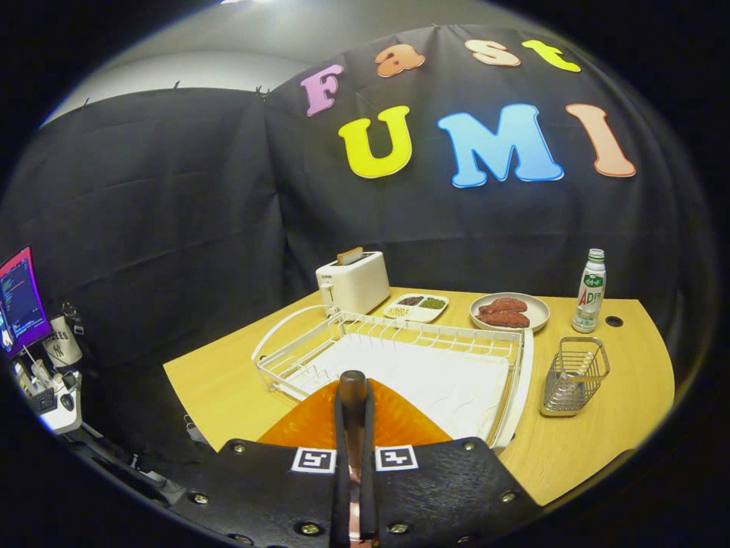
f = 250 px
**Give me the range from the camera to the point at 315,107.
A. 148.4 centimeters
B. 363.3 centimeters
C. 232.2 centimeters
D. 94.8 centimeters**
D

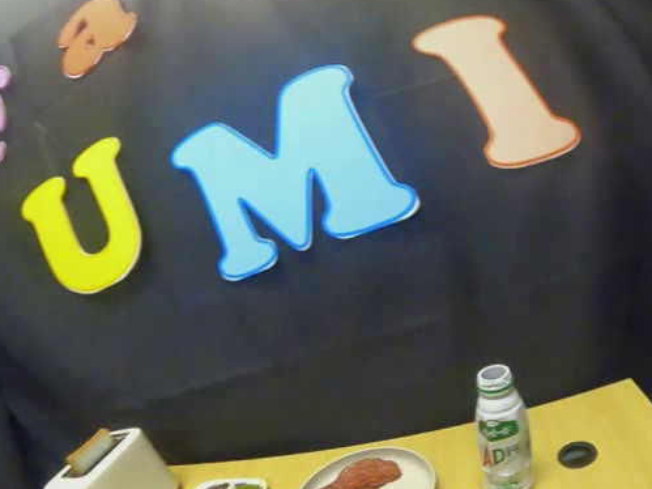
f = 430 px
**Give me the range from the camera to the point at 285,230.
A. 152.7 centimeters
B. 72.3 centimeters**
B

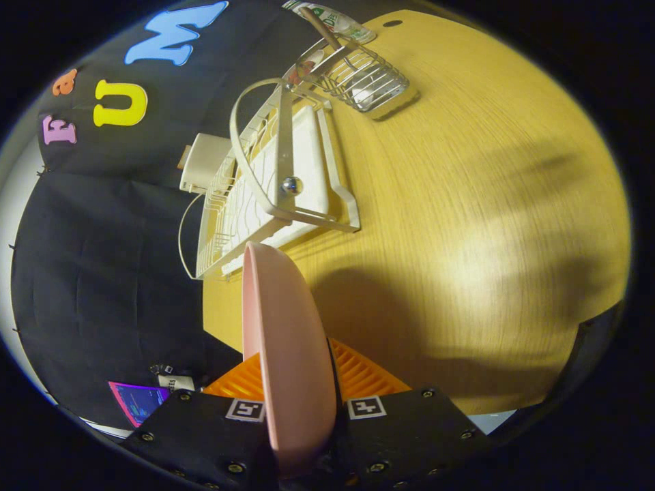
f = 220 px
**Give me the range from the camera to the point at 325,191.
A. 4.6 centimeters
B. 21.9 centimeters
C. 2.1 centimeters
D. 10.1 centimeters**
B

